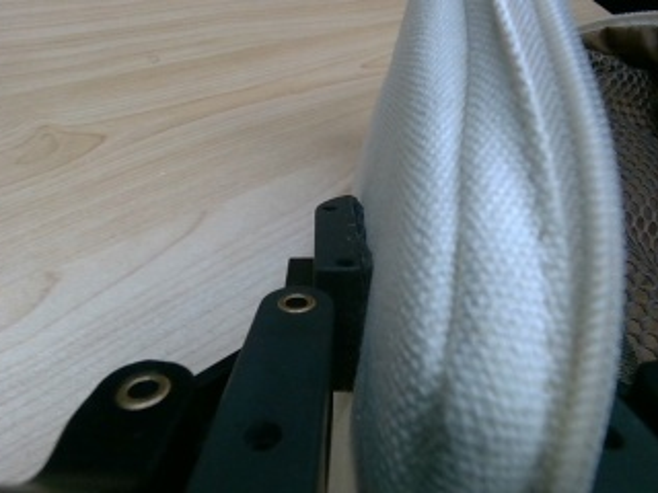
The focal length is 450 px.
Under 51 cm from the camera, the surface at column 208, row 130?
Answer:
Yes
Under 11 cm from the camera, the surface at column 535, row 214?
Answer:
Yes
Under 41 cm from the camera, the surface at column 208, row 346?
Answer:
Yes
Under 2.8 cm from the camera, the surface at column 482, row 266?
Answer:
No
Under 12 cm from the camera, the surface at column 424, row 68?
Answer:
Yes
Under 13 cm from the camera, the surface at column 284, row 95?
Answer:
No
